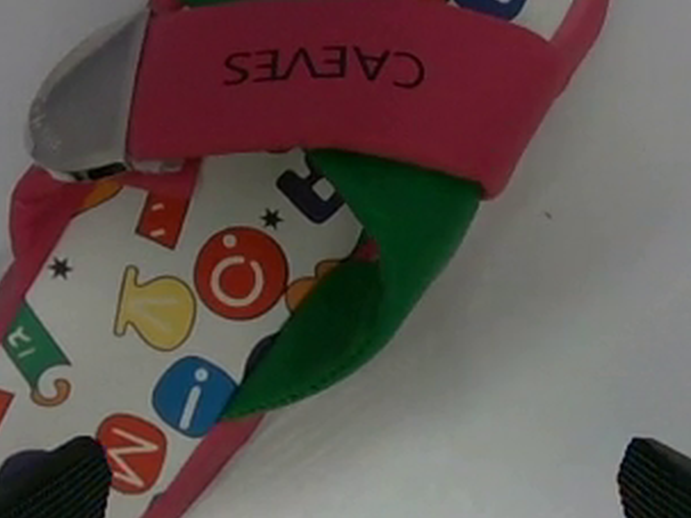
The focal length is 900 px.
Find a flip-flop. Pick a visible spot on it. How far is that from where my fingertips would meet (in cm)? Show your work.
Where the fingertips would meet: at (362, 468), depth ≈ 14.9 cm
Flip-flop: at (160, 320), depth ≈ 24.9 cm
Ahead = object depth − fingertip depth = 24.9 − 14.9 = 10.0 cm
Right of the fingertips ≈ -5.8 cm
Down from the fingertips ≈ -2.9 cm
Distance = √(ahead² + right² + down²) = √(10.0² + (-5.8)² + (-2.9)²) = 11.9 cm
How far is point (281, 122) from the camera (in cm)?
19.8
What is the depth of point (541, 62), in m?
0.223
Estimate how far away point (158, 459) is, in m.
0.254
